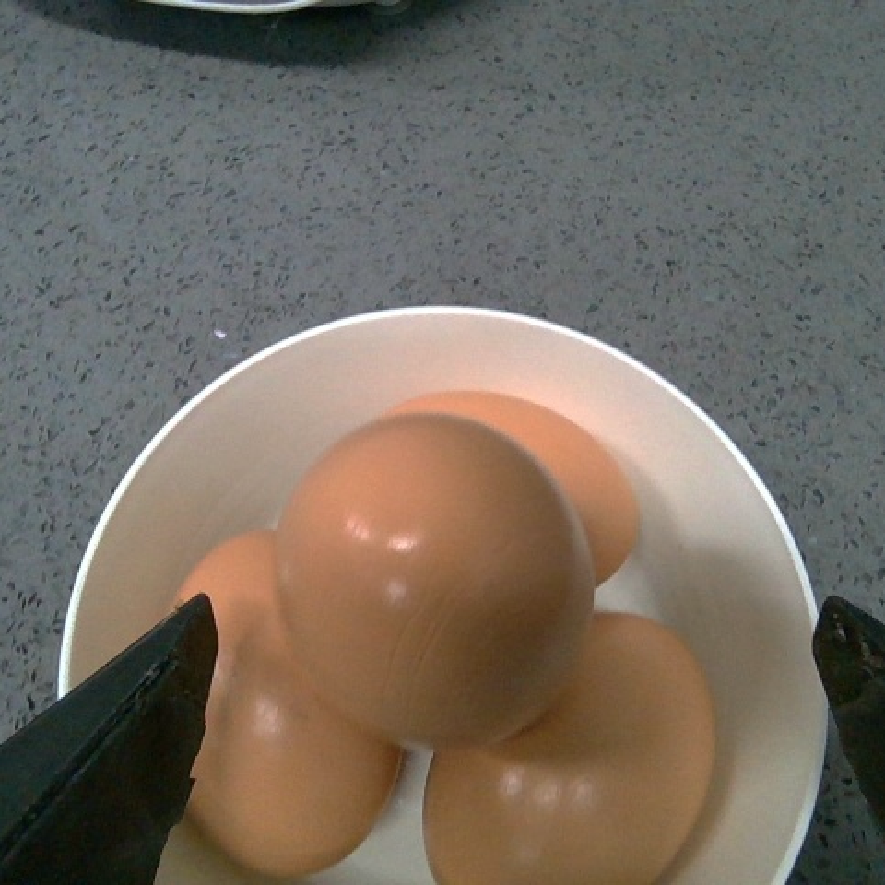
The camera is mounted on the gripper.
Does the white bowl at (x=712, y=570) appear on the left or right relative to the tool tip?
Compared with the jaws, the white bowl at (x=712, y=570) is off to the right.

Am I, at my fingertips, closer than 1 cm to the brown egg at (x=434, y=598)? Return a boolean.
false

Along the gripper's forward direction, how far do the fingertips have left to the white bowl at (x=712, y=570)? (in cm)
Along where the gripper points, the separation between its tips and the white bowl at (x=712, y=570) is 2.3 cm.

